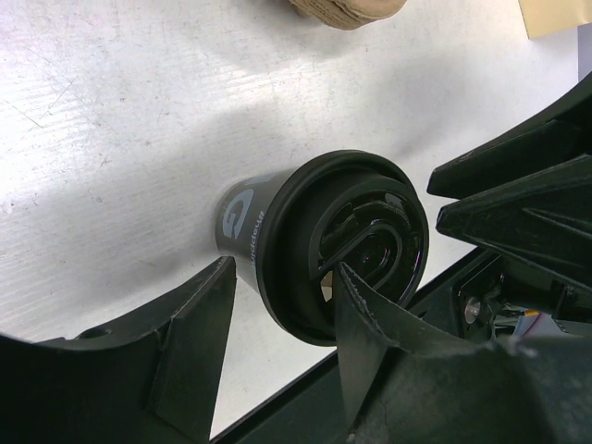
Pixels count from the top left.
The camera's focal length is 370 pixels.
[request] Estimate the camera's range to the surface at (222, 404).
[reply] about 248 millimeters
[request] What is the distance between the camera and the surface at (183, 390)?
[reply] about 85 millimeters
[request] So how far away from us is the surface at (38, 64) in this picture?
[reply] about 171 millimeters
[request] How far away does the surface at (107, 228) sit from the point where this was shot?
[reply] about 196 millimeters
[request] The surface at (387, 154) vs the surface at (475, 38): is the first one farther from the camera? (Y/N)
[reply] N
